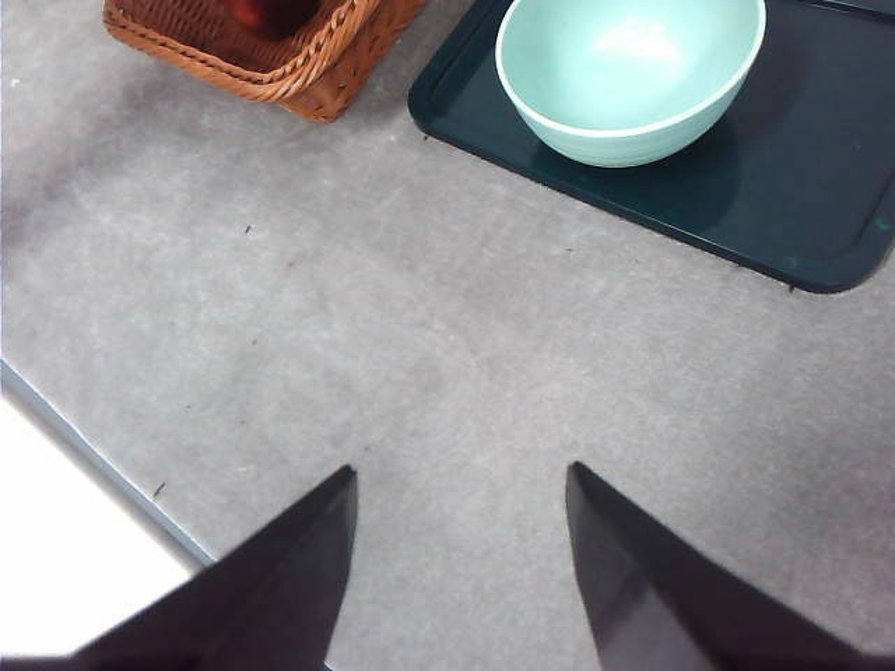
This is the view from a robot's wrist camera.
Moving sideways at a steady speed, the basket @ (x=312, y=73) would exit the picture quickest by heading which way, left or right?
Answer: left
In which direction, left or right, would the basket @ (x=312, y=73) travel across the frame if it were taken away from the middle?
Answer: left
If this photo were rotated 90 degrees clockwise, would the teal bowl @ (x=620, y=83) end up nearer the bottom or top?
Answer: bottom
